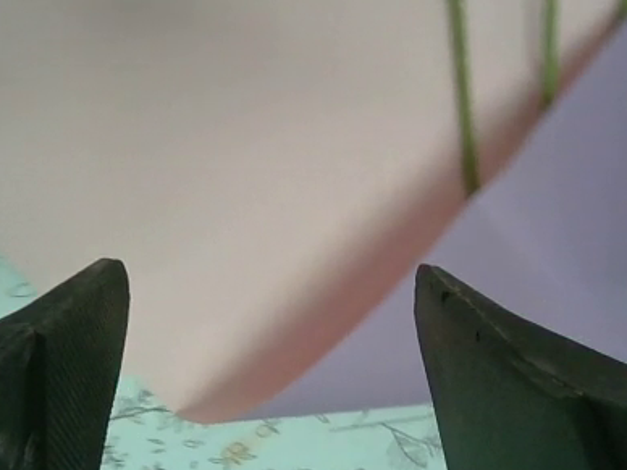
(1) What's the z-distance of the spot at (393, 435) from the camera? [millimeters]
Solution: Measured from the camera, the spot at (393, 435) is 295 mm away.
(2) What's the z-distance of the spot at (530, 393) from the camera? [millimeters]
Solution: Measured from the camera, the spot at (530, 393) is 85 mm away.
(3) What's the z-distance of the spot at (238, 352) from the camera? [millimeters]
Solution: Measured from the camera, the spot at (238, 352) is 253 mm away.
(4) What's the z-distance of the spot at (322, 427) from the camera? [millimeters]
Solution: Measured from the camera, the spot at (322, 427) is 279 mm away.
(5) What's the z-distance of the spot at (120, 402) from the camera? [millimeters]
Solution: Measured from the camera, the spot at (120, 402) is 239 mm away.
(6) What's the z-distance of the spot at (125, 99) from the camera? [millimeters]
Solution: Measured from the camera, the spot at (125, 99) is 211 mm away.
